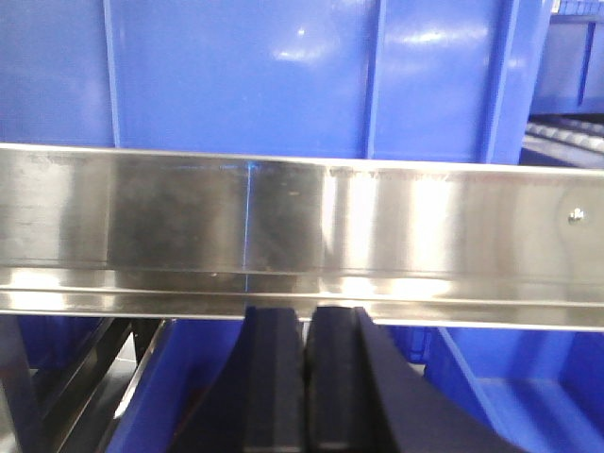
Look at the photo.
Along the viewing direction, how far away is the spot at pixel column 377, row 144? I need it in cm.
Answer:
27.3 cm
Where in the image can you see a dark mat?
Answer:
can't see any dark mat
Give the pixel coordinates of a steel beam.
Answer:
column 302, row 227
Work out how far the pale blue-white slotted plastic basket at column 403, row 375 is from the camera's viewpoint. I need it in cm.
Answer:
pale blue-white slotted plastic basket not visible
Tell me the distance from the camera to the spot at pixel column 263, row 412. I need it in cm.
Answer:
7.3 cm
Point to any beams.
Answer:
column 283, row 217
